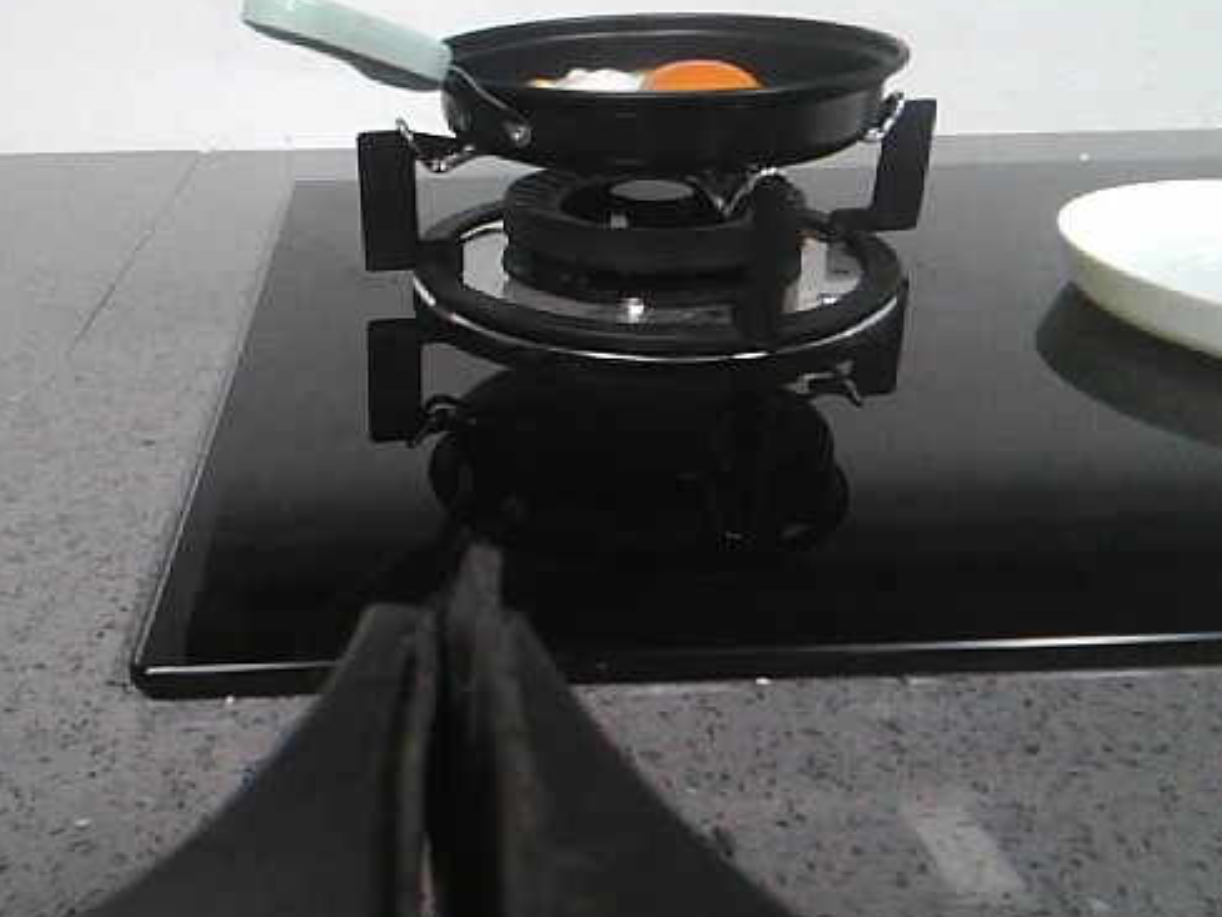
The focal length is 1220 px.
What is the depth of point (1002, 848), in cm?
20.8
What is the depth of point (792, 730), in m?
0.24
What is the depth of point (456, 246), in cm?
44.5
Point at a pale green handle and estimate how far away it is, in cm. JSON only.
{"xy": [344, 33], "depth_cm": 35.7}
